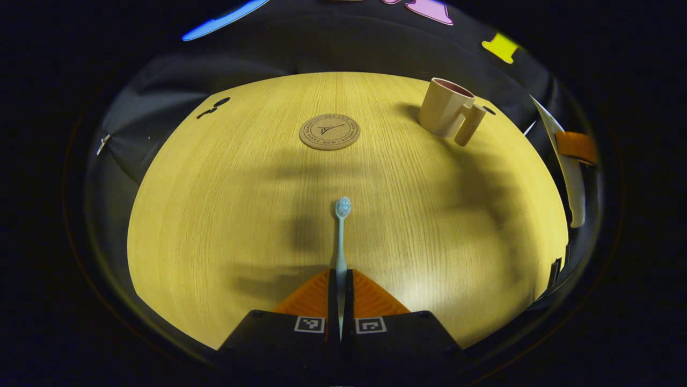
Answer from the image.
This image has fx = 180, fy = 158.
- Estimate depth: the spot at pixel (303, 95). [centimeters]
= 29
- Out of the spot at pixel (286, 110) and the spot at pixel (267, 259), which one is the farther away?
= spot at pixel (286, 110)
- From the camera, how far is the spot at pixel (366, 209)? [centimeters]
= 17
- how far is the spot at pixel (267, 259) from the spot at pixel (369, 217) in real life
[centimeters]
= 11
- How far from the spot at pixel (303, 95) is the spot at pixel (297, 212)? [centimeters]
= 29
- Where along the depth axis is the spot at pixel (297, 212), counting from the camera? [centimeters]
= 17
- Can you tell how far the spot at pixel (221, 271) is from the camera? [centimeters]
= 13
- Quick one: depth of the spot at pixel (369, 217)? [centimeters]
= 17
